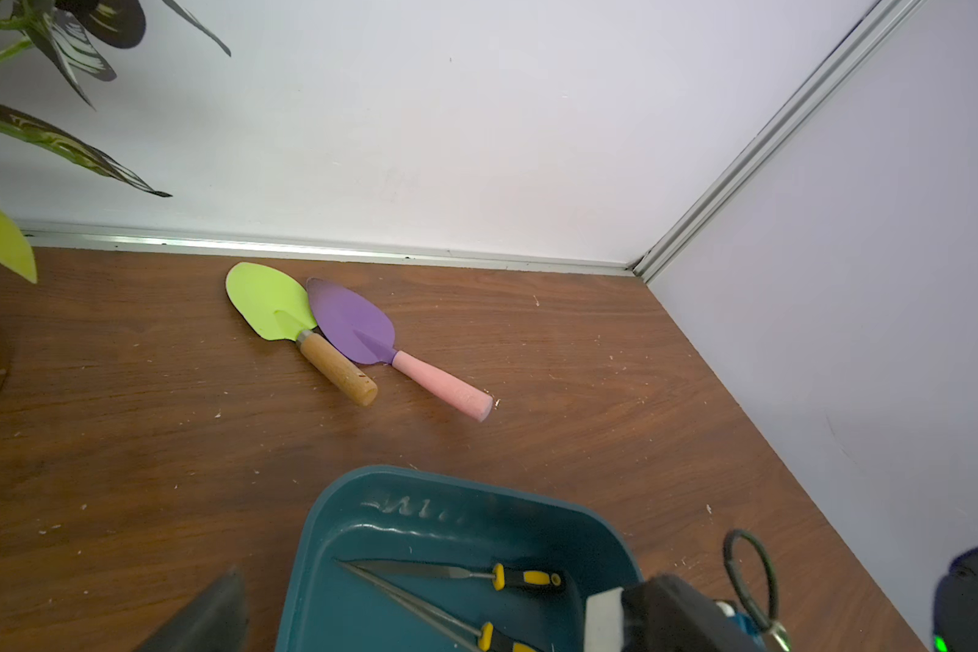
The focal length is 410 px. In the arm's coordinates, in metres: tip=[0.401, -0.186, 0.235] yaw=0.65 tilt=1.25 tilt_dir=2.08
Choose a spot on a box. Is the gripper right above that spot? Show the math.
Box: at (362, 618)
Spot straight below the gripper: below the image
Offset right in the image ≈ 0.031 m
Offset up in the image ≈ 0.038 m
Image right, in the arm's axes = (cos(yaw), sin(yaw)) = (cos(0.65), sin(0.65)) = (0.796, 0.605)
Image up, in the arm's axes = (-sin(yaw), cos(yaw)) = (-0.605, 0.796)
Move = offset right × image right + offset up × image up = 0.031 × (0.796, 0.605) + 0.038 × (-0.605, 0.796) = (0.002, 0.049) m
New position = tip + move = (0.401, -0.186) + (0.002, 0.049) = (0.403, -0.137) m
Distance to move = √(0.002² + 0.049²) = 0.049 m
Lined up (within 0.02 m)? 0.049 ≥ 0.02, so no
